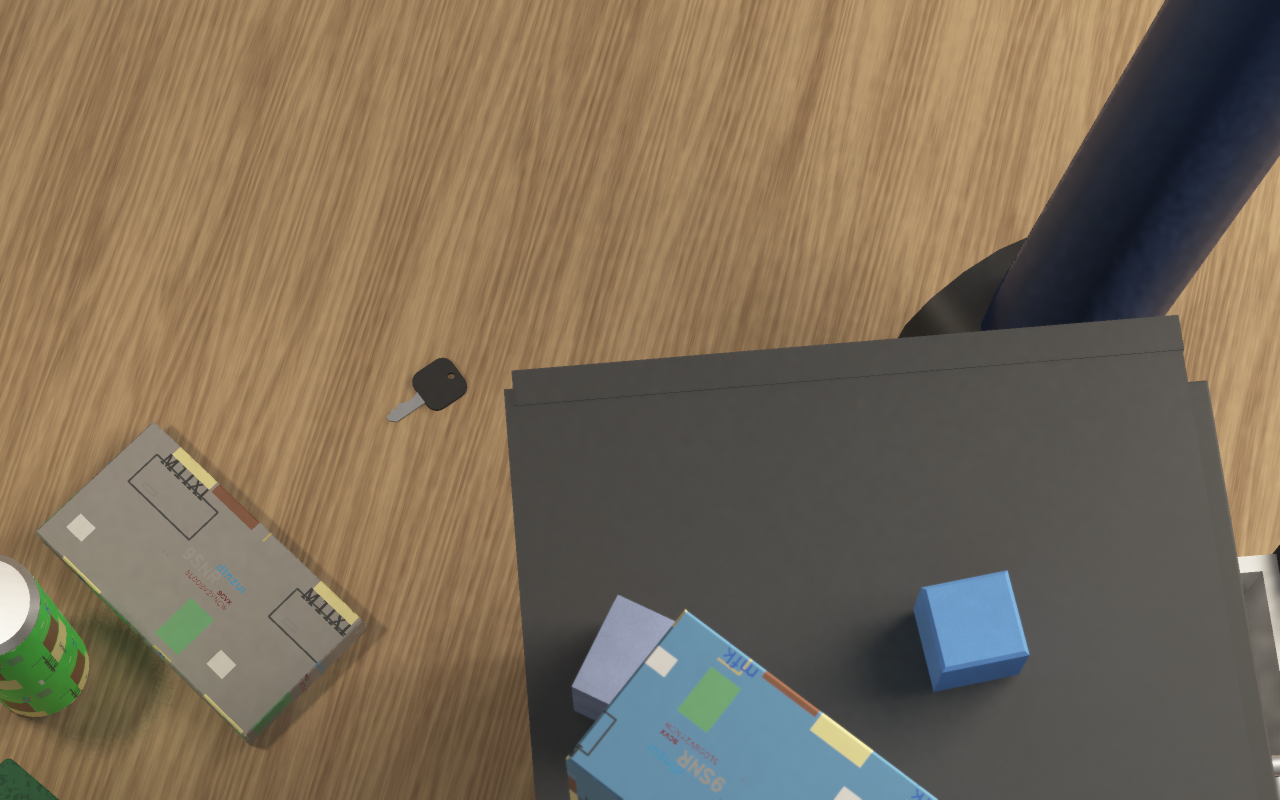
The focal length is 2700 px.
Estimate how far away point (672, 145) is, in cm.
154.5
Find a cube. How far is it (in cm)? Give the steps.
Position in the image: (970, 631)
Endpoints: (960, 580), (981, 681)
Size in pixels = sqrt((981 - 960)^2 + (681 - 580)^2) = 103 px
Real size: about 3.8 cm
Depth = focal length * real size / size in pixels = 2700 * 3.8 / 103 = 99.6 cm
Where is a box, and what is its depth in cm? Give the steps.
Position in the image: (202, 582)
Endpoints: (95, 476), (309, 686)
Size in pixels = sqrt((309 - 95)^2 + (686 - 476)^2) = 300 px
Real size: about 16.5 cm
Depth = focal length * real size / size in pixels = 2700 * 16.5 / 300 = 148.5 cm
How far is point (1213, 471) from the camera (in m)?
1.045
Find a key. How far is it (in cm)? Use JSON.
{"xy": [432, 389], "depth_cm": 149.2}
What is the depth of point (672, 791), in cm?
71.2
